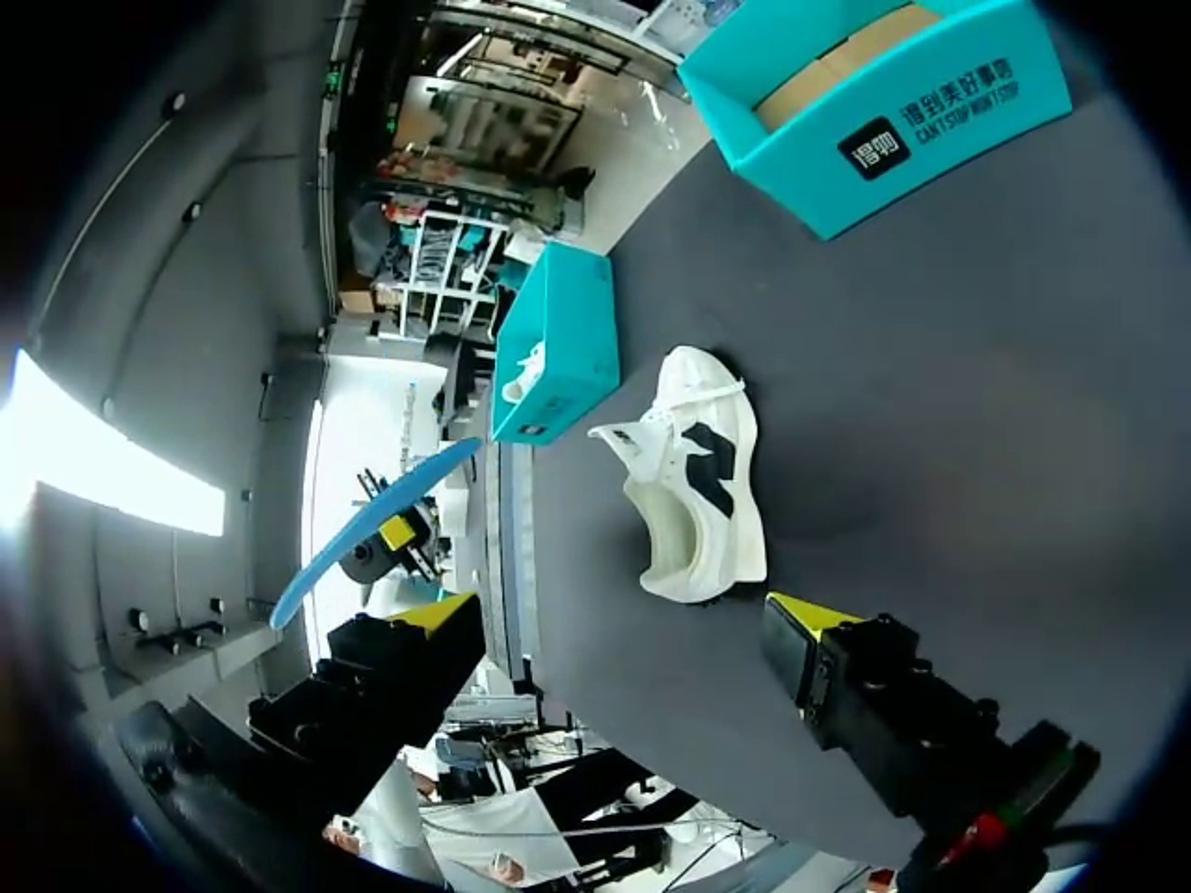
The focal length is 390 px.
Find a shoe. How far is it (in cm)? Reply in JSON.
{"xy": [689, 451], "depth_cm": 38.0}
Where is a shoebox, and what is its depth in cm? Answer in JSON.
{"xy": [564, 307], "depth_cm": 63.5}
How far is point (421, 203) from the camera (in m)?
2.460
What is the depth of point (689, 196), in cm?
51.7
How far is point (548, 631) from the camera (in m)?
0.896
